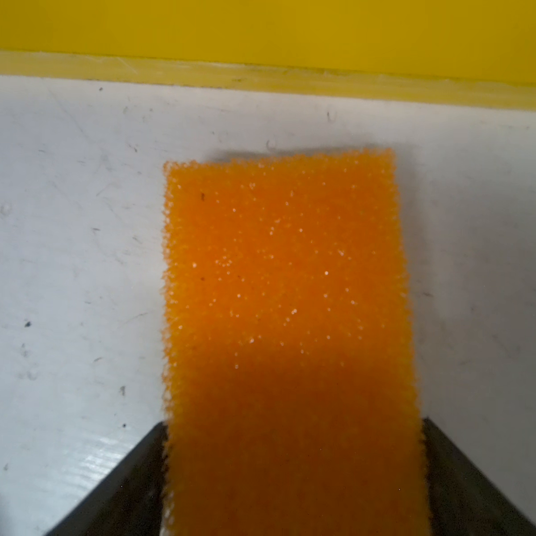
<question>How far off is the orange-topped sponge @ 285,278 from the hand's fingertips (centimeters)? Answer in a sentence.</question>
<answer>Measured from the fingertips, the orange-topped sponge @ 285,278 is 4.7 cm away.</answer>
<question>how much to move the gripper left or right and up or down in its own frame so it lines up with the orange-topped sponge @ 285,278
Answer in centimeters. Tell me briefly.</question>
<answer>Go 0.2 cm left and 4.4 cm up.</answer>
